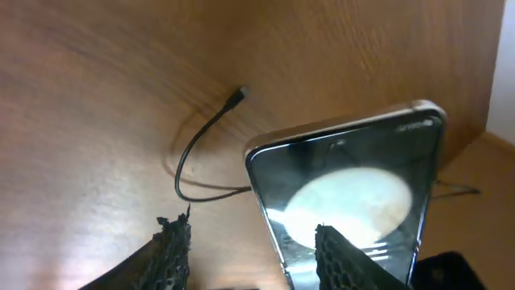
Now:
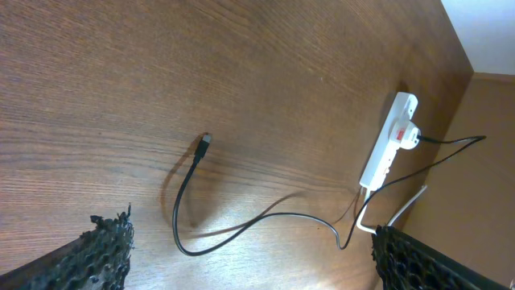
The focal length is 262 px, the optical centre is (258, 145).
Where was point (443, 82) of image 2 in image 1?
[458, 128]
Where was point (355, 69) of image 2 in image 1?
[398, 82]
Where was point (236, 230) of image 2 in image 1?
[229, 191]
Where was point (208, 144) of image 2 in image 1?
[242, 97]
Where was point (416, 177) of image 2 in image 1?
hidden
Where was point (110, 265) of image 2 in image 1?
on the gripper
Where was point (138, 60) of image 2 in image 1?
out of view
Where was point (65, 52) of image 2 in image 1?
out of view
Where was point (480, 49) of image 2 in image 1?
[505, 111]
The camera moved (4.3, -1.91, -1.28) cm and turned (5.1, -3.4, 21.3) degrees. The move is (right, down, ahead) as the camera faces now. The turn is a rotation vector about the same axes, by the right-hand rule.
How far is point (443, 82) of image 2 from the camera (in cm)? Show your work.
Match in image 1: (458, 128)
Lens distortion: small
Corrected for the turn = (458, 128) rotated by (-5.1, 3.4, -21.3) degrees = (464, 74)
Disparity in x = 464 - 443 = 21 px
Pixels from centre = 464 - 258 = 206 px
Depth = (focal length * move right - pixels from centre * move ahead) / disparity = (262 * 4.3 - 206 * (-1.28)) / 21 = (1126.6 - (-263.68)) / 21 = 1390.28 / 21 = 66.2 cm
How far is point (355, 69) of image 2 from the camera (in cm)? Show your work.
Match in image 1: (398, 82)
Lens distortion: small
Corrected for the turn = (398, 82) rotated by (-5.1, 3.4, -21.3) degrees = (386, 55)
Disparity in x = 386 - 355 = 31 px
Pixels from centre = 386 - 258 = 128 px
Depth = (focal length * move right - pixels from centre * move ahead) / disparity = (262 * 4.3 - 128 * (-1.28)) / 31 = (1126.6 - (-163.84)) / 31 = 1290.44 / 31 = 41.6 cm
